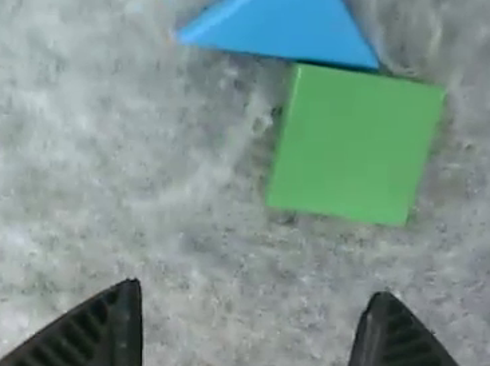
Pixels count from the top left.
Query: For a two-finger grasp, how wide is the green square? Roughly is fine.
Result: approximately 36 mm
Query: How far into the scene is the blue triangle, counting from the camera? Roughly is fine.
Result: approximately 140 mm
